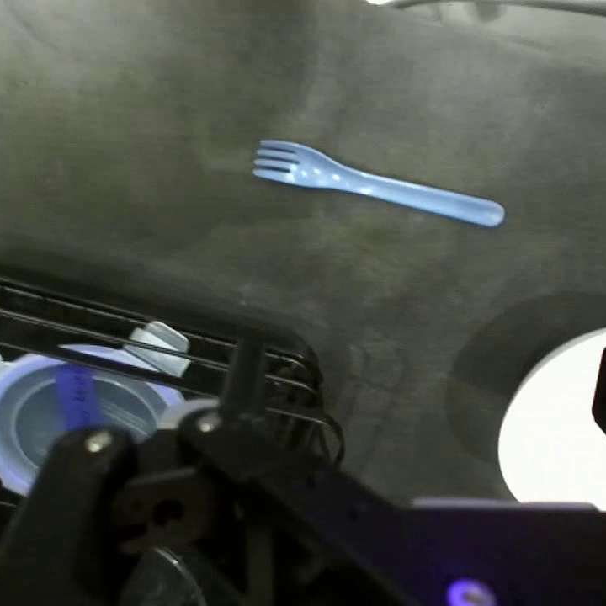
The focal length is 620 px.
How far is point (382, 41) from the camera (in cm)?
37.9
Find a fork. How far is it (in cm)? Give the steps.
Position in the image: (290, 162)
Edges: (256, 155), (504, 212)
Size in pixels = √((504 - 256)² + (212 - 155)²) = 254 px
Real size ≈ 17.4 cm
Depth = focal length · real size / size in pixels = 620 · 17.4 / 254 = 42.5 cm
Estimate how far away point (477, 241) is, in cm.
43.7
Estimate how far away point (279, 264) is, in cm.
44.6
